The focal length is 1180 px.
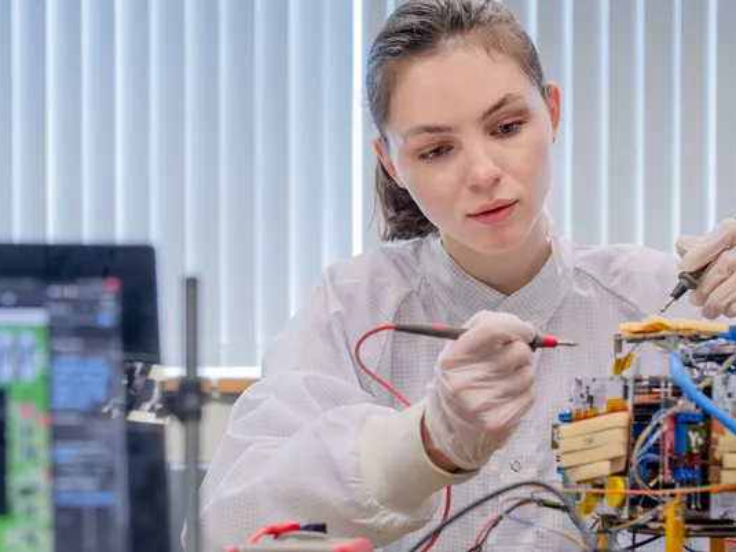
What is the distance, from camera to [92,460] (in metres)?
0.60

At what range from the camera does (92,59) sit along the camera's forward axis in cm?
262

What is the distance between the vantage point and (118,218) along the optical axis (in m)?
2.61

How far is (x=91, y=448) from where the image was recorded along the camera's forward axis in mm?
604

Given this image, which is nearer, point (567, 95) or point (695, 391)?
point (695, 391)

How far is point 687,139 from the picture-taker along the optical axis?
2.65 metres

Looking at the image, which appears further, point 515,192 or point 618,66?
point 618,66

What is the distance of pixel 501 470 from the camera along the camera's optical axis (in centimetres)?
135

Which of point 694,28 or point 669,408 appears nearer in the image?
point 669,408

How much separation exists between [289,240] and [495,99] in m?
1.44

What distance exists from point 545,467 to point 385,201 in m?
0.42

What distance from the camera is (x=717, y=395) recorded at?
87 cm

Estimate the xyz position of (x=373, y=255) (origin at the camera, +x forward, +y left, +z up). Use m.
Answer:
(1.54, -0.01, 0.03)

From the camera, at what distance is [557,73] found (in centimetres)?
266

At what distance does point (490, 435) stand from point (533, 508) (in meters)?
0.37

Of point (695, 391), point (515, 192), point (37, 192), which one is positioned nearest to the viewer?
point (695, 391)

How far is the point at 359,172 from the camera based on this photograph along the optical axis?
2629 mm

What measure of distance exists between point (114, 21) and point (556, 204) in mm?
1076

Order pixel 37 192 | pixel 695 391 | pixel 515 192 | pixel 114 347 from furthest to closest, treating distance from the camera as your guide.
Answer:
pixel 37 192, pixel 515 192, pixel 695 391, pixel 114 347

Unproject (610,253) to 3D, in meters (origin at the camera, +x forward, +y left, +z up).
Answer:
(1.56, -0.31, 0.03)

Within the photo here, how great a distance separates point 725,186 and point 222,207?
3.65ft

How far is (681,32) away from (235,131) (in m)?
1.01

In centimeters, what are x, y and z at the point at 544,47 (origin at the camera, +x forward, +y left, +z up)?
(265, -39, 51)
